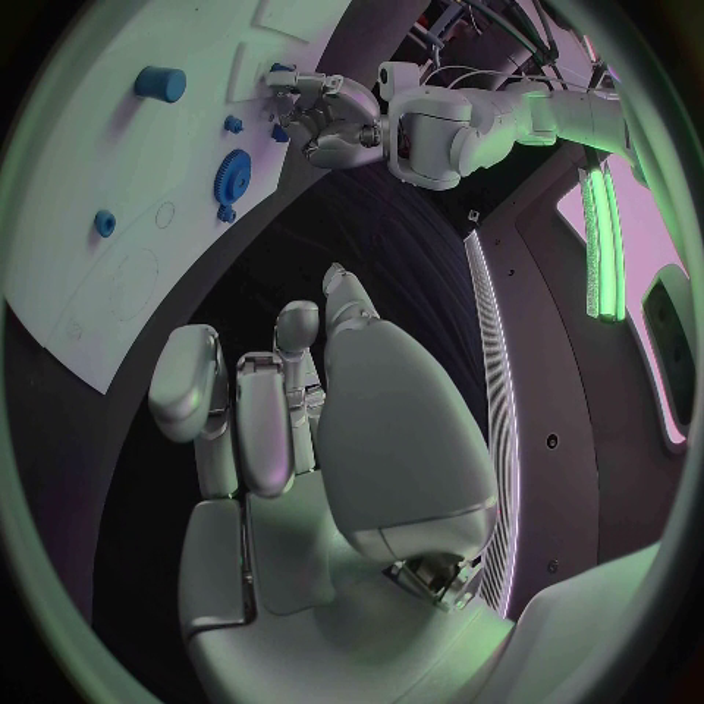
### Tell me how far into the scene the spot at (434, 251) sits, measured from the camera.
1.56m

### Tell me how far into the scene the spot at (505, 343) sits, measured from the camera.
1.37m

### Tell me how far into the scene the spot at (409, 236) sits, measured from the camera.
1.34m

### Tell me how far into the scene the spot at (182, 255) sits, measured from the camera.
0.18m

